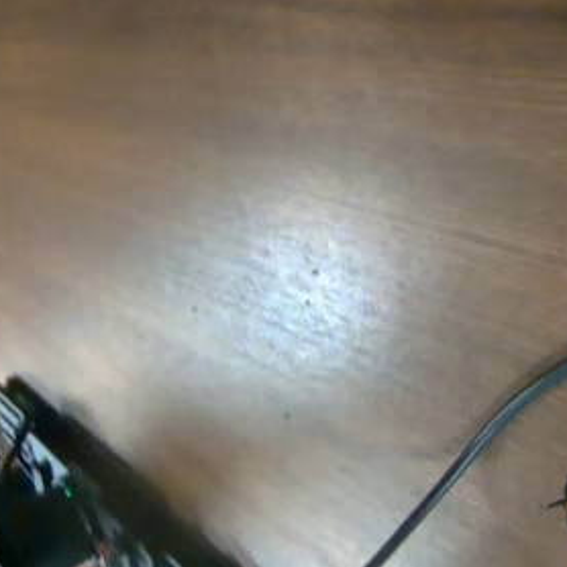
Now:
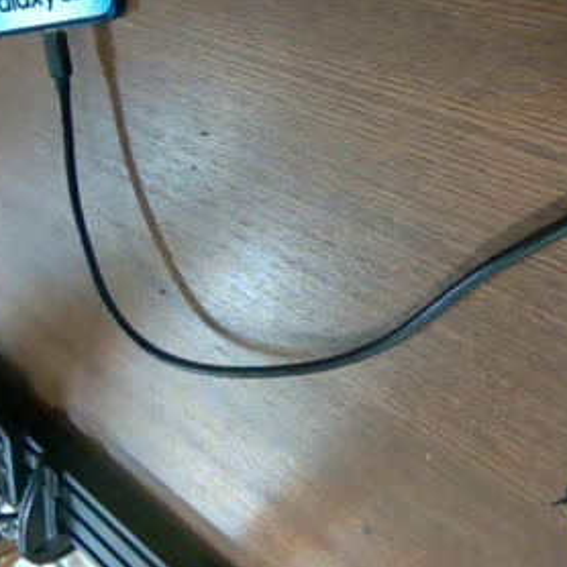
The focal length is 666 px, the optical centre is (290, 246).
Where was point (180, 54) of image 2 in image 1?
[288, 203]
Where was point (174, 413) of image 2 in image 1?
[306, 532]
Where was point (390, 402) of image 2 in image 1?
[522, 527]
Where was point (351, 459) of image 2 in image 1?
out of view
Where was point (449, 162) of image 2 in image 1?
[549, 294]
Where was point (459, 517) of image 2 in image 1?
out of view
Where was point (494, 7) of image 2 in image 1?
out of view
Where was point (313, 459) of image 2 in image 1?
out of view
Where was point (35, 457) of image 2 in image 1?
out of view
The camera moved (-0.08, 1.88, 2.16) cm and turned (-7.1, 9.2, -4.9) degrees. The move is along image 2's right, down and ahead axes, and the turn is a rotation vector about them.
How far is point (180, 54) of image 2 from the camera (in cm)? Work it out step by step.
In image 1: (288, 203)
Lens distortion: small
Corrected for the turn = (288, 203) rotated by (7.1, -9.2, 4.9) degrees = (187, 113)
Parallax in y = 113 - 54 = 59 px
Pixels from centre = 113 - 246 = -133 px
Depth = (focal length * move down - pixels from centre * move ahead) / parallax = (666 * 1.88 - (-133) * 2.16) / 59 = (1252.08 - (-287.28)) / 59 = 1539.36 / 59 = 26.1 cm
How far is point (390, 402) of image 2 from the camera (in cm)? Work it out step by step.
In image 1: (522, 527)
Lens distortion: small
Corrected for the turn = (522, 527) rotated by (7.1, -9.2, 4.9) degrees = (381, 438)
Parallax in y = 438 - 402 = 36 px
Pixels from centre = 438 - 246 = 192 px
Depth = (focal length * move down - pixels from centre * move ahead) / parallax = (666 * 1.88 - 192 * 2.16) / 36 = (1252.08 - 414.72) / 36 = 837.36 / 36 = 23.3 cm
